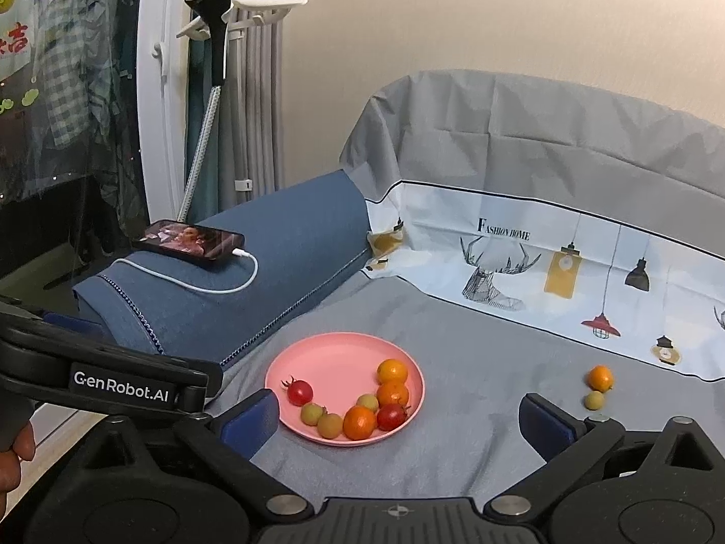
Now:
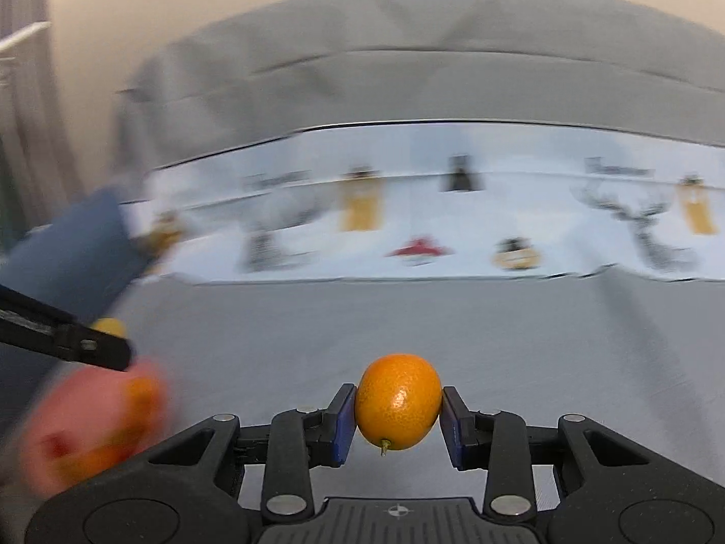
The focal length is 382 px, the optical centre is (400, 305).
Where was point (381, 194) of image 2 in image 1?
[577, 270]
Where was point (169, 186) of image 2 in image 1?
[406, 199]
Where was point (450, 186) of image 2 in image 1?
[629, 281]
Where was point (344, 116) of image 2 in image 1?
[571, 201]
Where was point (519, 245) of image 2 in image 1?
[670, 344]
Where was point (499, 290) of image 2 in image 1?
[652, 374]
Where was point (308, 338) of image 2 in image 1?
[527, 370]
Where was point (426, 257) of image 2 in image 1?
[606, 333]
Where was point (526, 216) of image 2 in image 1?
[675, 322]
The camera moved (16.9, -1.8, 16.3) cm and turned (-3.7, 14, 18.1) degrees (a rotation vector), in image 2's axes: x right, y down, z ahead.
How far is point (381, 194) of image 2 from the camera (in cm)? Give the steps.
Same point in image 1: (577, 270)
Lens distortion: too large to triangulate
Estimated depth ≈ 60.9 cm
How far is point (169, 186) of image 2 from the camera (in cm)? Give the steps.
Same point in image 1: (406, 199)
Lens distortion: too large to triangulate
Estimated depth ≈ 57.8 cm
